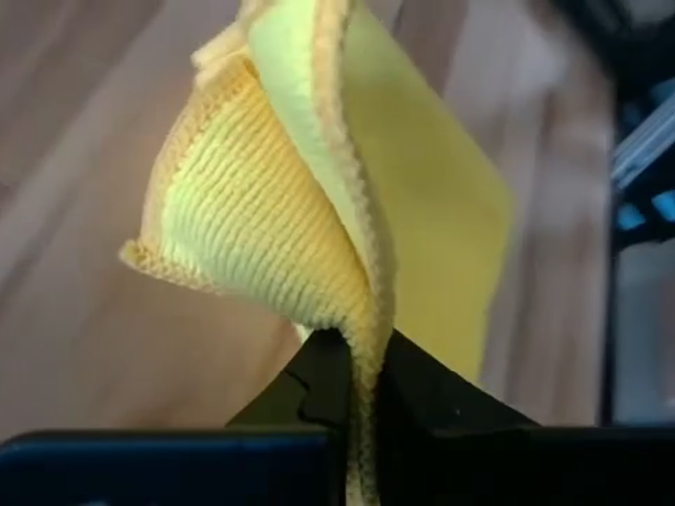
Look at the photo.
Q: Tell me the distance from the viewpoint to the point at (671, 113). Answer in meters. No need to be exact.
A: 0.37 metres.
Q: between the point at (128, 401) and the point at (556, 48) which is further from camera
A: The point at (556, 48).
Q: Which is nearer to us in this shot, the point at (90, 201) or the point at (640, 172)?
A: The point at (90, 201).
Q: How far is the point at (208, 323) from where the picture was taken? Answer in meters. No need to be exact.
A: 0.14 metres.
